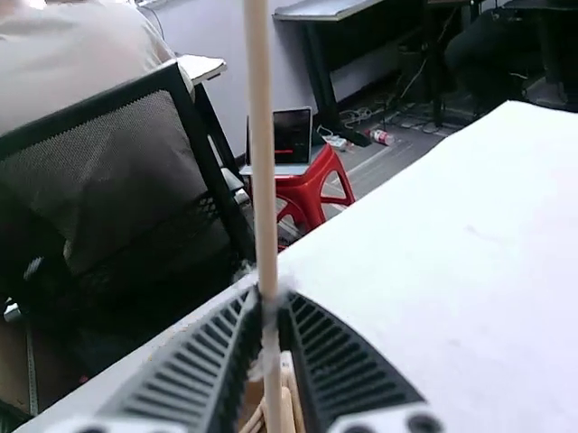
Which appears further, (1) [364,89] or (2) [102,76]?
(1) [364,89]

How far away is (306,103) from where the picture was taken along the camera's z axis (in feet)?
7.363

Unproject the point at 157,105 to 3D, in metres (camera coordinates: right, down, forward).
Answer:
(-0.191, -0.166, 0.638)

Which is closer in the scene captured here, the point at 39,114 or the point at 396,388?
the point at 396,388

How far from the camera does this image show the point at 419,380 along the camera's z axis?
1.096 ft

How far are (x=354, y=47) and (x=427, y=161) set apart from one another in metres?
1.839

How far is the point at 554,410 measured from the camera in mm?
297

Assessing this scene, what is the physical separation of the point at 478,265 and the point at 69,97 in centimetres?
60.0

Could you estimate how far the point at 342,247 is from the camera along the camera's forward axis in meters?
0.455

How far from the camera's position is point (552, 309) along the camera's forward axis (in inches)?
13.77

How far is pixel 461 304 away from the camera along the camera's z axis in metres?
0.373

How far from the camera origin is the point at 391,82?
2.391m

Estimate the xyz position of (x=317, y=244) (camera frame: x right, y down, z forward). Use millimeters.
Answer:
(42, 36, 467)

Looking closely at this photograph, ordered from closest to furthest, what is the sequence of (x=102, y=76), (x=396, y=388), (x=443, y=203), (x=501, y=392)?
(x=396, y=388), (x=501, y=392), (x=443, y=203), (x=102, y=76)

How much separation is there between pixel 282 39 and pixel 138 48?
4.926 ft

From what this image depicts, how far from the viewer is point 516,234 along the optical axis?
0.413 metres

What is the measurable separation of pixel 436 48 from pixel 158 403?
2112mm

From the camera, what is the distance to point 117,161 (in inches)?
25.59

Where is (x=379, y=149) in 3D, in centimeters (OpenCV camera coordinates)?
(47.4, -30.5, 196.4)

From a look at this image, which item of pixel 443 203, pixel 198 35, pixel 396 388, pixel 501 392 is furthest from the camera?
pixel 198 35

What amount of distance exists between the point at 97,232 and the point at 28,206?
111mm

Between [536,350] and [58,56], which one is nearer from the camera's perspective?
[536,350]

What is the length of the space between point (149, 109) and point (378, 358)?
2.010ft
